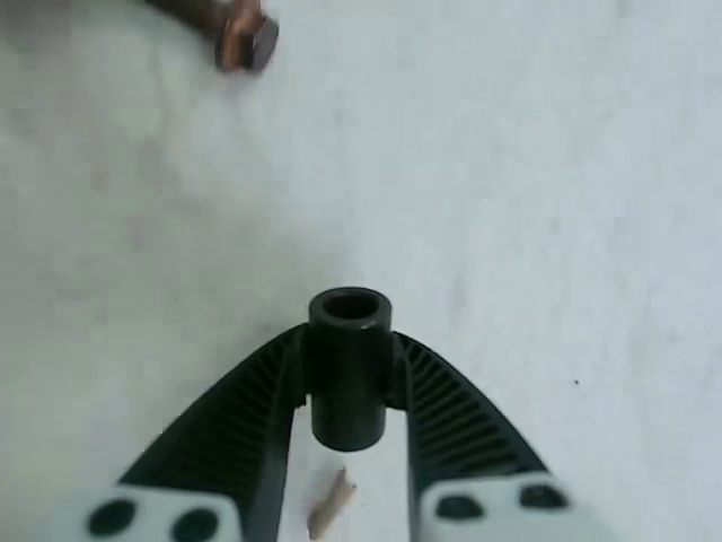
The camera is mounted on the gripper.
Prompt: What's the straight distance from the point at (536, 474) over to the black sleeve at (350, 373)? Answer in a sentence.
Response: The black sleeve at (350, 373) lies at a distance from the point at (536, 474) of about 4.7 cm.

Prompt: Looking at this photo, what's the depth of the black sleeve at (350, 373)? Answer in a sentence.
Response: From the viewpoint of this photo, the black sleeve at (350, 373) is 11.6 cm away.

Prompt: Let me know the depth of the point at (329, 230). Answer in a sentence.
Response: From where the picture was taken, the point at (329, 230) is about 15.0 cm away.

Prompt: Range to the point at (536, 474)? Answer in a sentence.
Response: The point at (536, 474) lies at roughly 8.2 cm from the camera.

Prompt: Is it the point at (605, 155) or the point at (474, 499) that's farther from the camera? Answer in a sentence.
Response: Out of the point at (605, 155) and the point at (474, 499), the one further from the camera is the point at (605, 155).

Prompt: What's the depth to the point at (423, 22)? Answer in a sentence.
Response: Looking through the camera, the point at (423, 22) is about 14.8 cm away.

